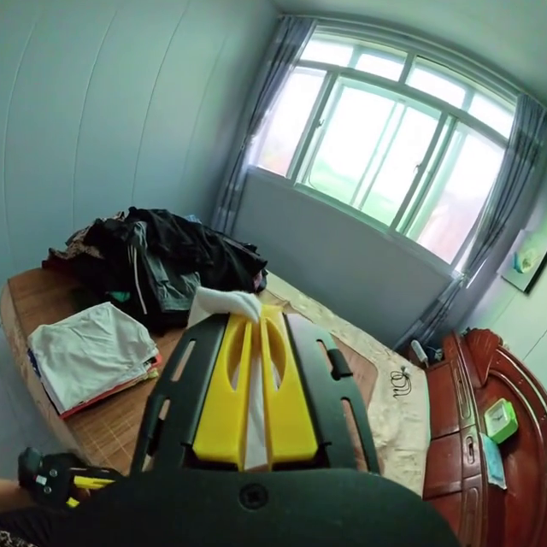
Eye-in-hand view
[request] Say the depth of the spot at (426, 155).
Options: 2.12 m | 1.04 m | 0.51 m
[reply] 2.12 m
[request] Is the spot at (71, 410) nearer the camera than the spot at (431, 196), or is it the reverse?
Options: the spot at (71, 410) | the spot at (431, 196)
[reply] the spot at (71, 410)
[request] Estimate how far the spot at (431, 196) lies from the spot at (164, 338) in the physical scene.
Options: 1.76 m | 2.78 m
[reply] 2.78 m
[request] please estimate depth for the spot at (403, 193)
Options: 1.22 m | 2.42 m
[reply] 2.42 m
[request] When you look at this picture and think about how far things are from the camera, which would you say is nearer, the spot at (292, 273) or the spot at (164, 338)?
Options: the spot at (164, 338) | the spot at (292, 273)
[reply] the spot at (164, 338)
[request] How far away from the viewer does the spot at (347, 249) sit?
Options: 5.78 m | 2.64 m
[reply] 2.64 m
